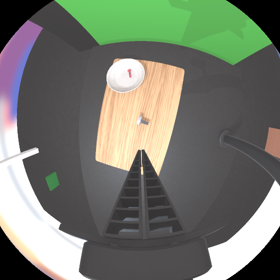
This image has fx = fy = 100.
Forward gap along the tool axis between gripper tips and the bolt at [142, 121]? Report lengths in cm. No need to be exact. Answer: Still 29 cm.
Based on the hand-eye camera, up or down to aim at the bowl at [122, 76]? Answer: Up, toward the bowl.
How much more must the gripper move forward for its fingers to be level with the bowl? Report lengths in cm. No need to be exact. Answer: Approximately 37 cm.
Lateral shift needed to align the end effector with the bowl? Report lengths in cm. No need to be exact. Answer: About 8 cm left, I think.
